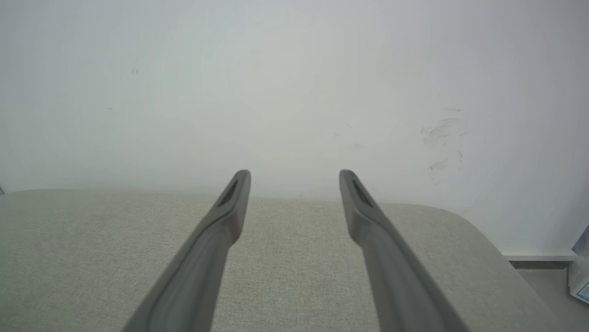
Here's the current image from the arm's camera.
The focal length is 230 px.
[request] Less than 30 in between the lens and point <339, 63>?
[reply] Yes
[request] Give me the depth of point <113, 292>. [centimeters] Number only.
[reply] 27.5
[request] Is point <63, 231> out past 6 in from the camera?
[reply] Yes
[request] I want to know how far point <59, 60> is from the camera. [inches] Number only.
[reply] 21.5
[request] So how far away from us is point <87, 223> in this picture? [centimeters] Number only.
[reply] 39.8
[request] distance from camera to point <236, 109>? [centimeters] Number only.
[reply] 56.1
